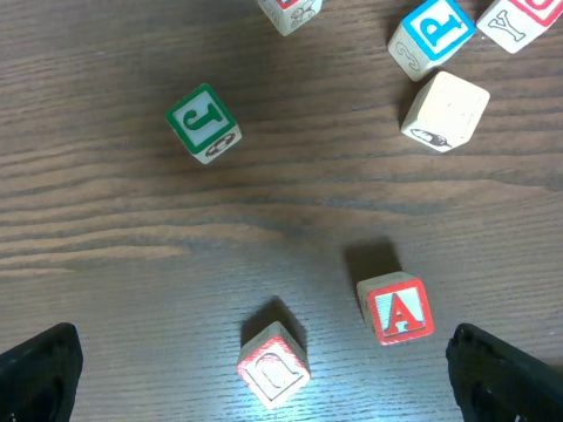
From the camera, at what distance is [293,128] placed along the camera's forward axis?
23.8cm

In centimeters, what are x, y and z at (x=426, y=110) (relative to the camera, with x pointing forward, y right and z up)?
(20.8, 7.7, 5.4)

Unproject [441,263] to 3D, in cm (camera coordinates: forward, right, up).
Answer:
(23.5, 9.7, -3.2)

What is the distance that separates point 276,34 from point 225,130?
3.15 inches

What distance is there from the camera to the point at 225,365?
0.763 ft

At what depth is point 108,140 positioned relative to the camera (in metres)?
0.24

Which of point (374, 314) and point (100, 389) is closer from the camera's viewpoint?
point (374, 314)

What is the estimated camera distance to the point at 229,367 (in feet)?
0.76

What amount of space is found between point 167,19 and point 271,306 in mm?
194

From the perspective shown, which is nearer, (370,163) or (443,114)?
(443,114)

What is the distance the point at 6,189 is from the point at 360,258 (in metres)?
0.23

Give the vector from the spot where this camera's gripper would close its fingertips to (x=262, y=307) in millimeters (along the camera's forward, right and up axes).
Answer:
(139, -6, -26)

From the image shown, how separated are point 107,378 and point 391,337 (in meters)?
0.17

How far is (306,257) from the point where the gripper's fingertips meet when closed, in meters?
0.14

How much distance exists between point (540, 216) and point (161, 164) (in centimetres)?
23.4

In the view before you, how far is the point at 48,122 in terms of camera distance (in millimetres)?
238

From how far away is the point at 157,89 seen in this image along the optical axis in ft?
0.78

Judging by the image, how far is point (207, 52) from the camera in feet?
0.79

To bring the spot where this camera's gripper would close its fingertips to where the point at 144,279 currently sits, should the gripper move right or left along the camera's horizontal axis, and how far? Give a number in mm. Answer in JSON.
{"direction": "left", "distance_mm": 80}

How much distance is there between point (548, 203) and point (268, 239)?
6.72 inches

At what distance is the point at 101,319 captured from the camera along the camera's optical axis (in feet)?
0.76

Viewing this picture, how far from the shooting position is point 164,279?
0.768 ft

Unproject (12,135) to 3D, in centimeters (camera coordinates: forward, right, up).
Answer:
(23.7, -17.6, 4.9)

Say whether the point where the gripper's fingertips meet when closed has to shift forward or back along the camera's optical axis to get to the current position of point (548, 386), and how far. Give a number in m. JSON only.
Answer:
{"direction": "back", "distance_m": 0.030}
